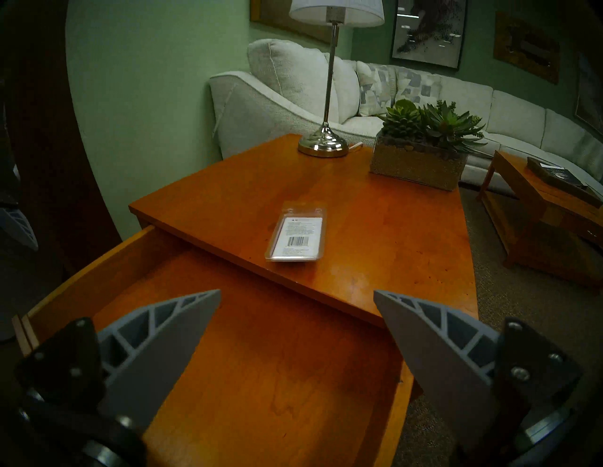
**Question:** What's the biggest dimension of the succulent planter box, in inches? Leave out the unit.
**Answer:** 7.9

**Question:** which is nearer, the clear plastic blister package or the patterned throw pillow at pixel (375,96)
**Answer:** clear plastic blister package

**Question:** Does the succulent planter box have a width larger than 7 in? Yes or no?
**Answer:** No.

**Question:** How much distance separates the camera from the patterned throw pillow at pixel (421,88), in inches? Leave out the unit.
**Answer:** 79.9

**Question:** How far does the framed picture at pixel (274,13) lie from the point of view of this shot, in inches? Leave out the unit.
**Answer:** 40.8

